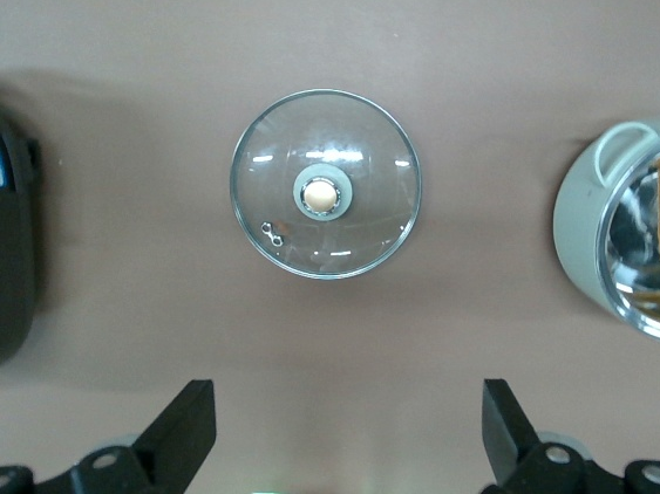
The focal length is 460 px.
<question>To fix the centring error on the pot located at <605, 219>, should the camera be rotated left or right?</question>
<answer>right</answer>
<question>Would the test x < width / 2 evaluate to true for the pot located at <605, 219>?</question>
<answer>no</answer>
